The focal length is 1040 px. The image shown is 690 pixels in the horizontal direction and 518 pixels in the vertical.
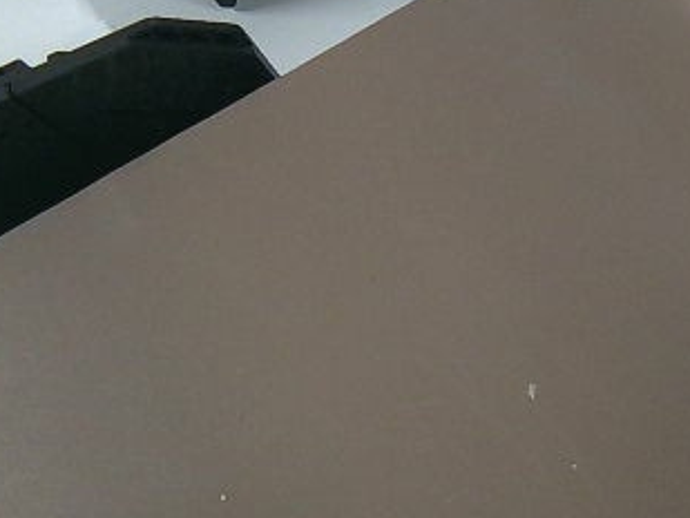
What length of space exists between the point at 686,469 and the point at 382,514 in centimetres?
13.1

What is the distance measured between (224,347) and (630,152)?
0.681ft

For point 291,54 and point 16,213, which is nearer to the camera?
point 16,213

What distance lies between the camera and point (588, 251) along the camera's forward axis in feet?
1.486

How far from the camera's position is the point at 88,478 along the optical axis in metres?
0.494

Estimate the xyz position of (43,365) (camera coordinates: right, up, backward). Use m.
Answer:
(-0.143, -0.051, -0.518)

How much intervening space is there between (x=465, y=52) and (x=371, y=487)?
8.29 inches

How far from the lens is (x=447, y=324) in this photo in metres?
0.463

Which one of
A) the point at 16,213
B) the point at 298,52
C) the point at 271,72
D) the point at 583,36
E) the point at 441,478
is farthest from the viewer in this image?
the point at 298,52

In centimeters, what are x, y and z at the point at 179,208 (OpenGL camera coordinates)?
(-8.0, 2.4, -52.1)

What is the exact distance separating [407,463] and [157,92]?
0.227 meters

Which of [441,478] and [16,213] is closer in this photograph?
[441,478]

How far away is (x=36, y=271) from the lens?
0.535 meters

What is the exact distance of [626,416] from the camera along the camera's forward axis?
427 millimetres

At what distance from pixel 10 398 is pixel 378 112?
22.4cm

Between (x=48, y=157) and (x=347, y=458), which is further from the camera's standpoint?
(x=48, y=157)

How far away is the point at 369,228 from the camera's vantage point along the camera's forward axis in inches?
19.23

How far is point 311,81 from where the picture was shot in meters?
0.521

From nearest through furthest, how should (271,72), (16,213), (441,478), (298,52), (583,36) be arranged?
1. (441,478)
2. (583,36)
3. (271,72)
4. (16,213)
5. (298,52)

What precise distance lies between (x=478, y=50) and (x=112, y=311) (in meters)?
0.216

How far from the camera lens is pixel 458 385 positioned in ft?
1.487

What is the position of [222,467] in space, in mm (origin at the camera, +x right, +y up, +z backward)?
(-55, -94, -475)

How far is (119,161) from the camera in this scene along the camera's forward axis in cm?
58.2
